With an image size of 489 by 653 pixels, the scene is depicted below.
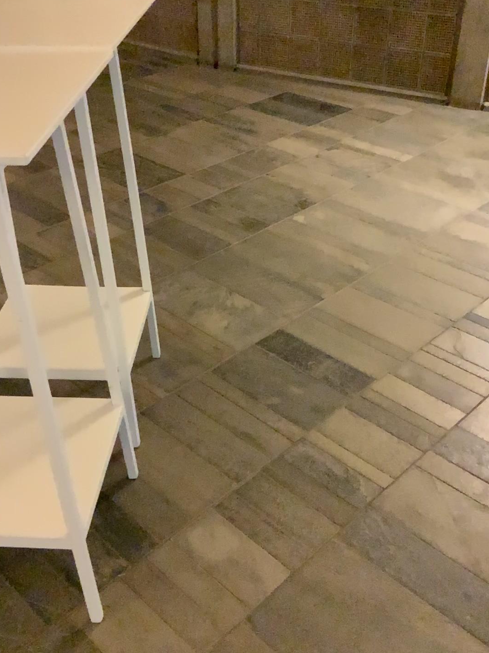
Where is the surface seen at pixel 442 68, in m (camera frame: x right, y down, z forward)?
(1.30, -1.69, 4.77)

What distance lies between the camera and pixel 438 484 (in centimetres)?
209

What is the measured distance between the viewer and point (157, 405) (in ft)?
7.86

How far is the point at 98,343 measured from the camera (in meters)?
1.80

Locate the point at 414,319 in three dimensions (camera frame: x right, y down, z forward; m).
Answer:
(0.65, -0.03, 2.80)

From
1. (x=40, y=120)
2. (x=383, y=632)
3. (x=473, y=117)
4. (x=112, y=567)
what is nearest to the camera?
(x=40, y=120)

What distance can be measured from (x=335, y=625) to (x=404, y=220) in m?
2.23

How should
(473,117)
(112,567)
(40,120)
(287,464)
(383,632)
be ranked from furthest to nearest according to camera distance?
(473,117) → (287,464) → (112,567) → (383,632) → (40,120)

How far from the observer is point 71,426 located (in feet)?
6.09

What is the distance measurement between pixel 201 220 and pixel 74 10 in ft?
5.68

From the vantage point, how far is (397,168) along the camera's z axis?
4.03m

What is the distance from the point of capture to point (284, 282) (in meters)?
3.03

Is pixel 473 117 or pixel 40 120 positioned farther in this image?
pixel 473 117

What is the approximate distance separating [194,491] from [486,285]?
5.21 feet

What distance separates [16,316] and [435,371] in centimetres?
164

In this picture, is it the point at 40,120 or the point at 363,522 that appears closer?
the point at 40,120

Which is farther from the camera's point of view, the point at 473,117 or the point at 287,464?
the point at 473,117

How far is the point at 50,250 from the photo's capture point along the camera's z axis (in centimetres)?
320

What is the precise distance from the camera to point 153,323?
100 inches

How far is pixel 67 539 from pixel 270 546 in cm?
56

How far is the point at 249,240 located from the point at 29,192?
127 centimetres

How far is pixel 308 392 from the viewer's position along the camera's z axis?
2441 millimetres

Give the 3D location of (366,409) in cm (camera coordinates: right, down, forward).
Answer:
(39, 27, 237)
